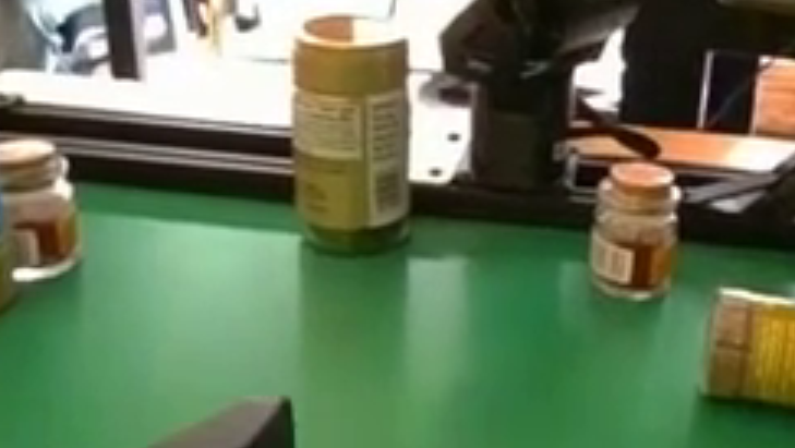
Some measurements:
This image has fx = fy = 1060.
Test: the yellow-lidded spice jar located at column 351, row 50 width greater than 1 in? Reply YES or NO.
YES
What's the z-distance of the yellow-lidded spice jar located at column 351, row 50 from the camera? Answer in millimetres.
Somewhere near 490 mm.
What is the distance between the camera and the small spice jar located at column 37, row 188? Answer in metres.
Maybe 0.49 m.
